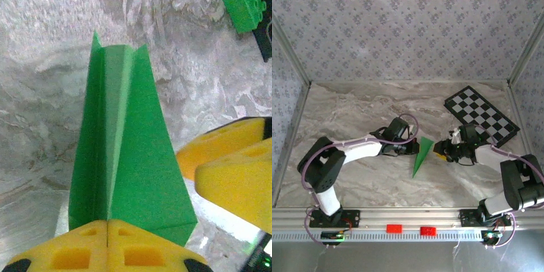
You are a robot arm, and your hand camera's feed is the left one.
Q: Check whether the end effector's approach axis comes within 5 centimeters of the plane at pixel 124,148. Return JSON.
A: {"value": true}
Q: how far till the fingertips are even with the plane at pixel 124,148
Answer in centimetres. Return JSON.
A: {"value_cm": 3.1}
Q: To point directly at the small green block at pixel 243,7, which way does the arm need to shift in the wrist camera view, upward or downward? Return JSON.
A: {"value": "up"}
Q: Still short of the small green block at pixel 243,7 after the jaws advance 8.8 centimeters straight ahead? Return JSON.
A: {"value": true}
Q: Do we move right or left to line up with the small green block at pixel 243,7? Return JSON.
A: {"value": "right"}
